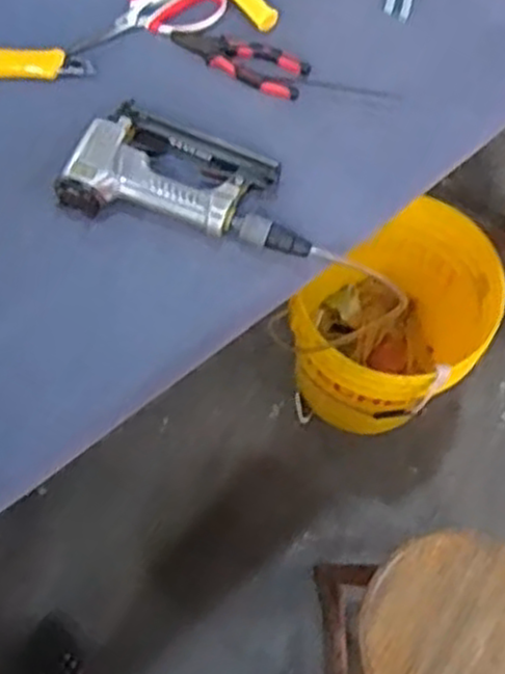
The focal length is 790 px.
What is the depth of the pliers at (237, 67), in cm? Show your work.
Opposite edges: (172, 34), (297, 97)
True size parallel to the image plane ≈ 15.5 cm
Size in pixels = √((297 - 172)² + (97 - 34)²) = 140 px
Distance = focal length · true size / size in pixels = 790 · 15.5 / 140 = 87.5 cm
